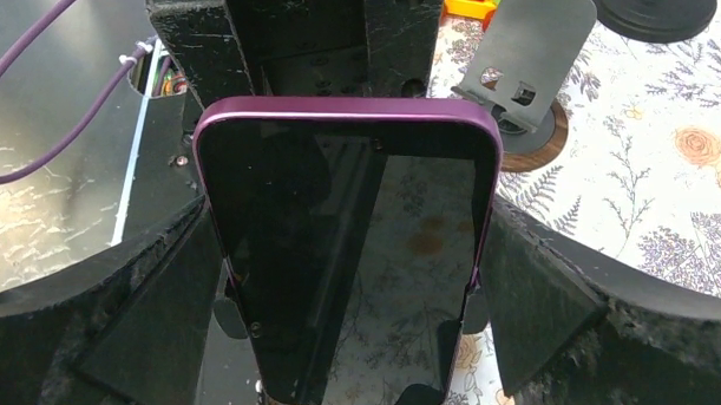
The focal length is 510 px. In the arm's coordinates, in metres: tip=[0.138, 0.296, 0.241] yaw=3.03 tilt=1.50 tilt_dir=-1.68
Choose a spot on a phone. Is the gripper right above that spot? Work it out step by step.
Phone: at (354, 253)
Where the gripper would land: (349, 203)
Gap right in the picture ≈ 0.002 m
Gap up in the picture ≈ -0.020 m
Picture right, in the arm's axes = (cos(yaw), sin(yaw)) = (cos(3.03), sin(3.03)) = (-0.994, 0.111)
Picture up, in the arm's axes = (-sin(yaw), cos(yaw)) = (-0.111, -0.994)
Move = gap right × picture right + gap up × picture up = 0.002 × (-0.994, 0.111) + (-0.020) × (-0.111, -0.994) = (0.000, 0.020) m
Goal = tip + move = (0.138, 0.296) + (0.000, 0.020) = (0.138, 0.316) m
Distance to move = √(0.000² + 0.020²) = 0.02000 m
Lined up (within 0.02 m)? 0.02000 ≥ 0.02, so no
